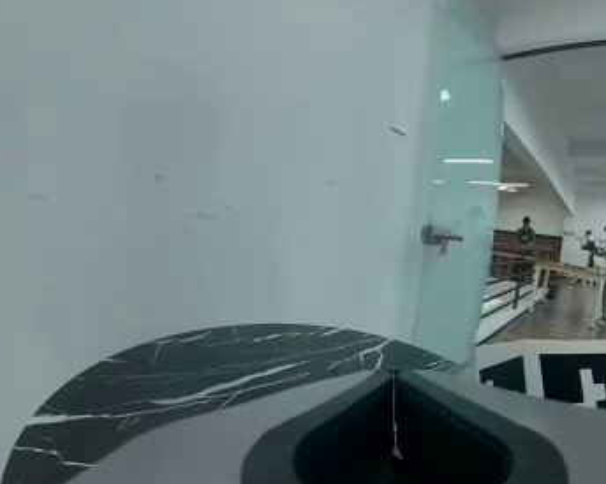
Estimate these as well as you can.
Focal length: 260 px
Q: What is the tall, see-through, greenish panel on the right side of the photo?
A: It is a glass door.
Q: What's the depth of the table seen at (185, 381) in this frame? Give it in centimetres. Answer in JSON.
A: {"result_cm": 45.9}
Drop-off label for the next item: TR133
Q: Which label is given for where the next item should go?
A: Label TR133
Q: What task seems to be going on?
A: No clear task is visible, as the gripper is just facing a bare wall and a dark tabletop with nothing on it.
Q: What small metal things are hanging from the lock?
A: Keys
